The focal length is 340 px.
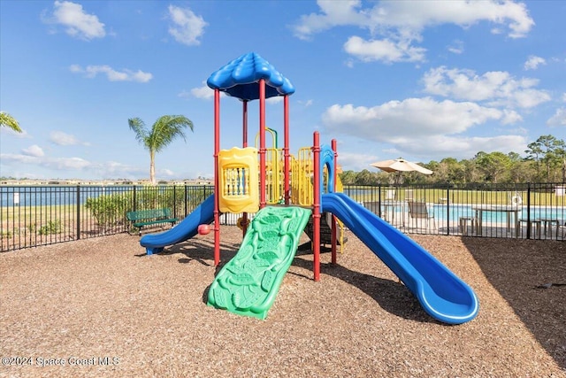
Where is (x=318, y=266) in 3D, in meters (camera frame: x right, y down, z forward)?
(0.69, 1.49, 6.44)

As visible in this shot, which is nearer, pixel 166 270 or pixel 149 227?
pixel 166 270

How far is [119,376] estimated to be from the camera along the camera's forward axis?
3.31 metres

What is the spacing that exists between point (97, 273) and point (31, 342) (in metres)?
3.24

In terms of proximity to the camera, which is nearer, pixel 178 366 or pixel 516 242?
pixel 178 366

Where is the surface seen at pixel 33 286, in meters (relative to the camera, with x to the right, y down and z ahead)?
(-4.73, 1.84, 6.36)

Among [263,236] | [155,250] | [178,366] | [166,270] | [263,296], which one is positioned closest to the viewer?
[178,366]

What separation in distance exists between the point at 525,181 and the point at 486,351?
49.5m

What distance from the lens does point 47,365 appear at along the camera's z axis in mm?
3537

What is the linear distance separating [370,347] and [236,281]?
2.30 metres

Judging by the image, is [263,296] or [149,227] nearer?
[263,296]

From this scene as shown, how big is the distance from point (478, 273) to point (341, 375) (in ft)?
17.1

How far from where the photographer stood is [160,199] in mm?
16281

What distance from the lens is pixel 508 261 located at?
7895mm

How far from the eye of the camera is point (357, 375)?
333cm

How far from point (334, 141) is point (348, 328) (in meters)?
4.80

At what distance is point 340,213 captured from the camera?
6520mm

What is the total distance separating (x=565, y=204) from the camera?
25.4m

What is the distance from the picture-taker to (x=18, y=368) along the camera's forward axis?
11.4 feet

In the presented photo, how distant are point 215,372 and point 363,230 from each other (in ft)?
11.6

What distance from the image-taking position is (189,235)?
27.3ft

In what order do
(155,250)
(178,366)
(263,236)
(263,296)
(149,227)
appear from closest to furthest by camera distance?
(178,366) → (263,296) → (263,236) → (155,250) → (149,227)

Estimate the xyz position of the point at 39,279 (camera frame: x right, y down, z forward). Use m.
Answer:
(-4.96, 1.84, 6.84)
